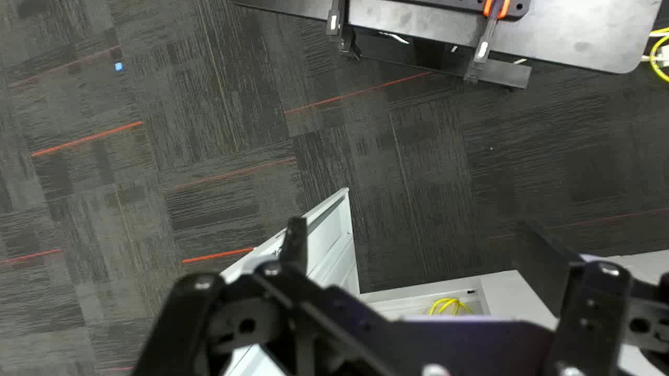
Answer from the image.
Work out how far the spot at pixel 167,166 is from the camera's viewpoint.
1.70 metres
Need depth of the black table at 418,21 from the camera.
0.58 metres
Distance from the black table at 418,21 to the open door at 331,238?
0.72 metres
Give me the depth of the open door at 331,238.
1.16 metres
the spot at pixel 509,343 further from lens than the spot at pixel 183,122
no
